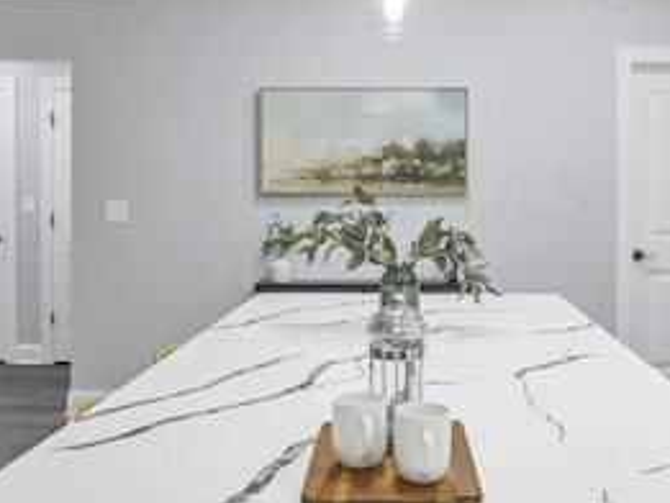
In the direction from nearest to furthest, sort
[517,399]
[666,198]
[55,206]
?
[517,399]
[666,198]
[55,206]

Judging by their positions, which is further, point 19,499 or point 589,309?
point 589,309

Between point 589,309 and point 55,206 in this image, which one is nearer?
point 589,309

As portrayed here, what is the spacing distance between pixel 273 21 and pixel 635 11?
200 cm

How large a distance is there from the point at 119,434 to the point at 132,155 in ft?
10.7

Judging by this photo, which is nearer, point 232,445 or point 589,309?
point 232,445

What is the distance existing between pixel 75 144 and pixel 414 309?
11.7ft

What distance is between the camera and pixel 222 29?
4.42 m

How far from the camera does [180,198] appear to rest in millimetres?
4529

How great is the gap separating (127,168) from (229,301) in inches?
37.0

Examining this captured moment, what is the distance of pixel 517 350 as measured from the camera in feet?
6.70

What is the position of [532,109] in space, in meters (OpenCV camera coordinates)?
(1.10, -0.79, 4.25)

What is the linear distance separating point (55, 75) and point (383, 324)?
5.12 metres

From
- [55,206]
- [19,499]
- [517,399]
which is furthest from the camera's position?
[55,206]

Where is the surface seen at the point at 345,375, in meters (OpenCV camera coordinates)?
(0.03, 0.28, 1.83)

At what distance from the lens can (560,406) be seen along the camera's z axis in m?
1.55

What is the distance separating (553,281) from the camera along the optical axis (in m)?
4.30

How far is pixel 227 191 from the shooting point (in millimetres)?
4493

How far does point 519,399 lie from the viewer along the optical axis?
1.61 m

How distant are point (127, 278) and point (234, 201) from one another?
29.4 inches

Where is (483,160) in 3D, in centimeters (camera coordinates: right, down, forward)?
(83, -51, 430)

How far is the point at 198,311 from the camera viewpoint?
456 cm

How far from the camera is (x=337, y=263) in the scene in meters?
4.42
